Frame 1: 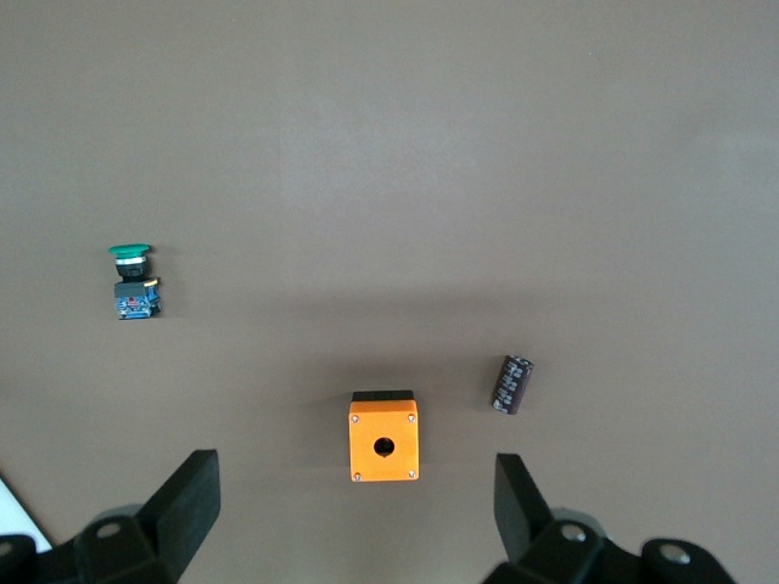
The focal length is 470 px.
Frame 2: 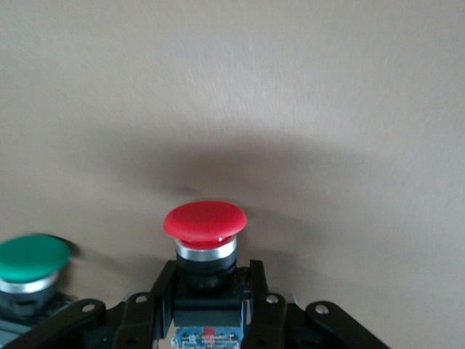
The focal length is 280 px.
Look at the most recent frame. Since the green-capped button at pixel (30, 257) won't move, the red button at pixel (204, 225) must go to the left in the image to meet it.
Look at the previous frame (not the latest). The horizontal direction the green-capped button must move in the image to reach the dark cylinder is right.
